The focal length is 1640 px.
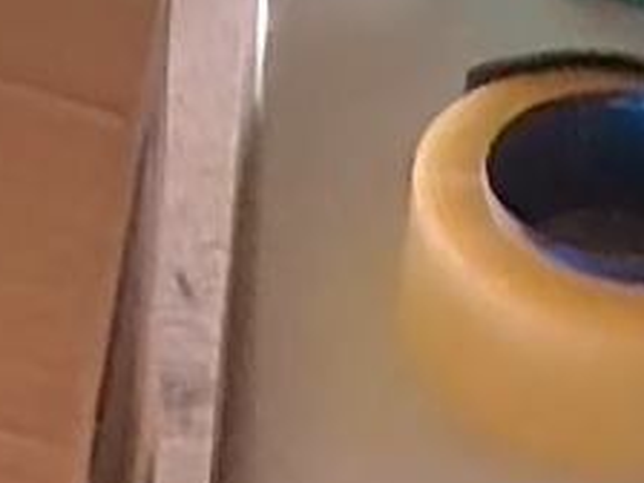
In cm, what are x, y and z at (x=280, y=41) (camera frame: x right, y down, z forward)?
(-1.4, -6.7, 54.6)

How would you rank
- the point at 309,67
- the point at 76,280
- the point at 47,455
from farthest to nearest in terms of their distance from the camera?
the point at 309,67 → the point at 76,280 → the point at 47,455

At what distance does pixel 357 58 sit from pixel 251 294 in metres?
0.11

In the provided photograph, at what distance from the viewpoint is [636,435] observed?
0.43m

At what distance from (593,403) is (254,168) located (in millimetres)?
134

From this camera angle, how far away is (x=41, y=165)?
17.80 inches

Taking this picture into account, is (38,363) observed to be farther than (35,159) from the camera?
No

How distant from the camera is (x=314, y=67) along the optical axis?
0.53 meters

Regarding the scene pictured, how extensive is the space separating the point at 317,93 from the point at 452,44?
0.270 ft

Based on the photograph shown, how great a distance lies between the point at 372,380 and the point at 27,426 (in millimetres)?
100

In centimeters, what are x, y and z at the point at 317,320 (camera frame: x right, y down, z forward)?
(-0.1, 2.2, 45.4)

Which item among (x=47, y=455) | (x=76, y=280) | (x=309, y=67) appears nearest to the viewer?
(x=47, y=455)

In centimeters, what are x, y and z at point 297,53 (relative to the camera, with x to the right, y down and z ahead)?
(-0.8, -6.2, 53.8)

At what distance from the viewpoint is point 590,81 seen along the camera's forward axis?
1.564 ft

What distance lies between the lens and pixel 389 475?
16.50 inches

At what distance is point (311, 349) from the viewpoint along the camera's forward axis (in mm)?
449

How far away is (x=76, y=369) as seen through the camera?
39.2 centimetres

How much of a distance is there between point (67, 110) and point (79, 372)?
0.11 meters

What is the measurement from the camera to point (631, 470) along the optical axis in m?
0.43

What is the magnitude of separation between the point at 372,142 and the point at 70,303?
0.13m

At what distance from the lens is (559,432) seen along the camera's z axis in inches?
16.67

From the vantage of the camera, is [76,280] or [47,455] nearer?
[47,455]
